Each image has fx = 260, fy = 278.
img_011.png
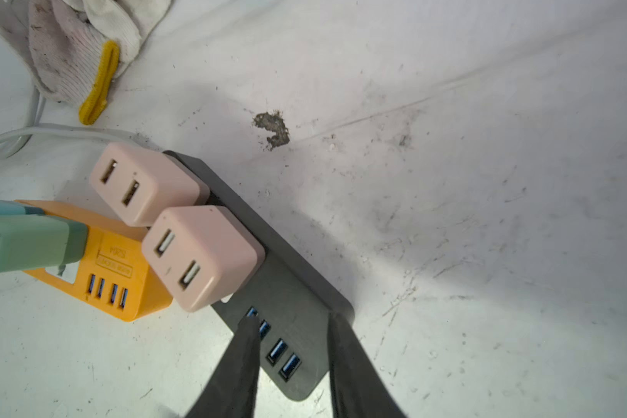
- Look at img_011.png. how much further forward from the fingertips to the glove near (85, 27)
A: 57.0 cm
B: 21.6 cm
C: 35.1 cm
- B
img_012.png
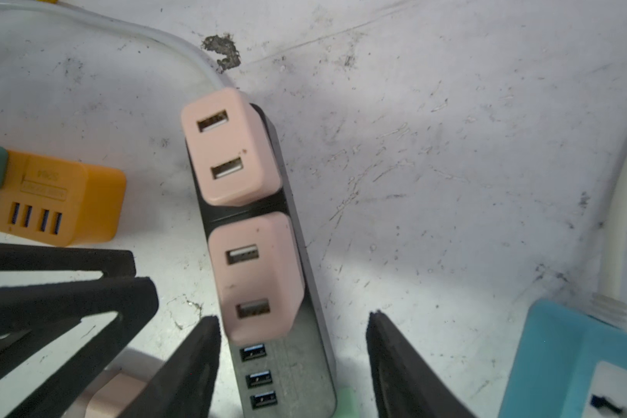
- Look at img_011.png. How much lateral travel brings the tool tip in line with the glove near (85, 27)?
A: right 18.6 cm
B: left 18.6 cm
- B
